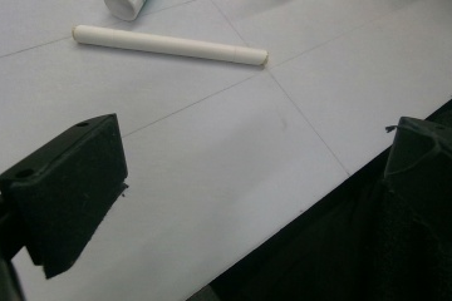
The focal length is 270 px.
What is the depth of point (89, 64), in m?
0.196
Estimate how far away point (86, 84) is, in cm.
18.9
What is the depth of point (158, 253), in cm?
15.8
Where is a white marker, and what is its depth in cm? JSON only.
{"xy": [168, 44], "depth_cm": 20.6}
